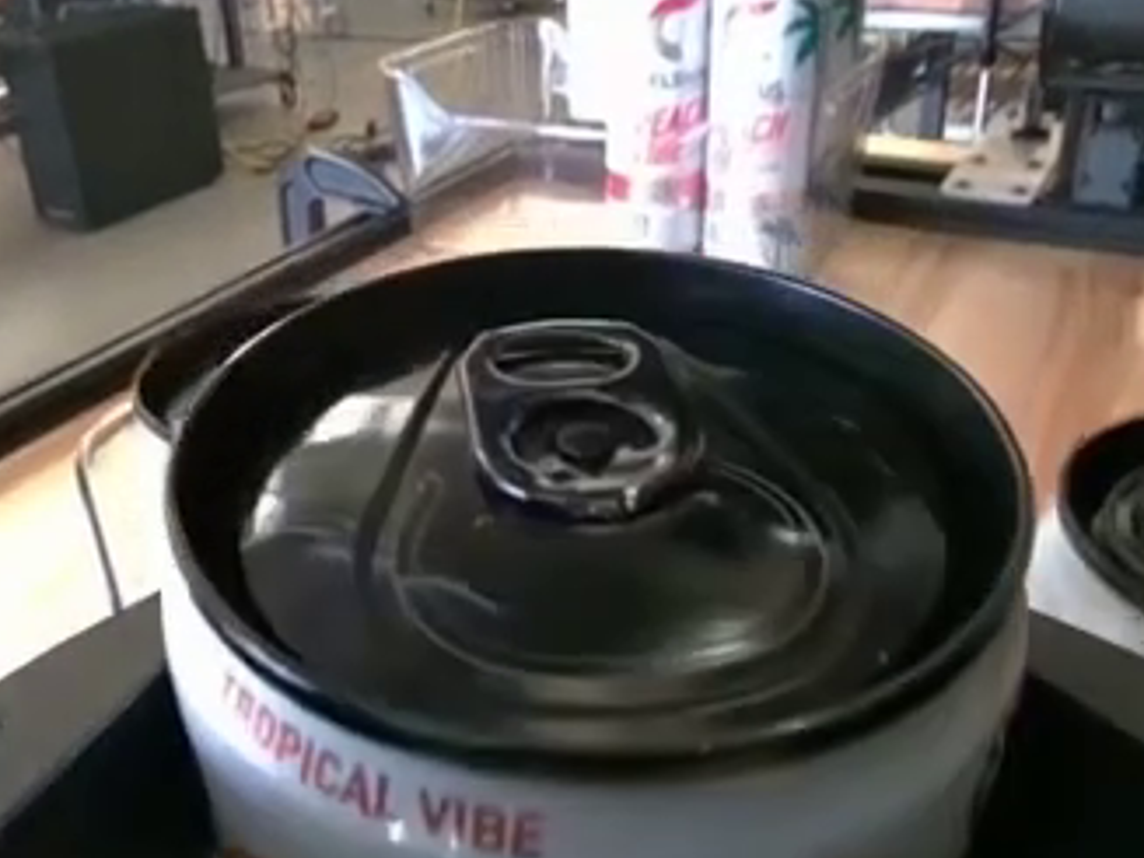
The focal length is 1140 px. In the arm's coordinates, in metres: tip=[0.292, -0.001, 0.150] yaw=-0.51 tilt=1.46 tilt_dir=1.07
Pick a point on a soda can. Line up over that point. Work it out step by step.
Soda can: at (582, 492)
Spot straight below the gripper: (582, 613)
Gap right in the picture ≈ 0.000 m
Gap up in the picture ≈ -0.022 m (measured in the arm's xy plane; from this camera angle, the point appears above the landing spot)
Picture right, in the arm's axes = (cos(yaw), sin(yaw)) = (cos(-0.51), sin(-0.51)) = (0.873, -0.488)
Picture up, in the arm's axes = (-sin(yaw), cos(yaw)) = (0.488, 0.873)
Move = gap right × picture right + gap up × picture up = 0.000 × (0.873, -0.488) + (-0.022) × (0.488, 0.873) = (-0.011, -0.019) m
Target = tip + move = (0.292, -0.001) + (-0.011, -0.019) = (0.281, -0.020) m
Length of the move = √((-0.011)² + (-0.019)²) = 0.022 m
Lined up before the move (within 0.02 m)? 0.022 ≥ 0.02, so no
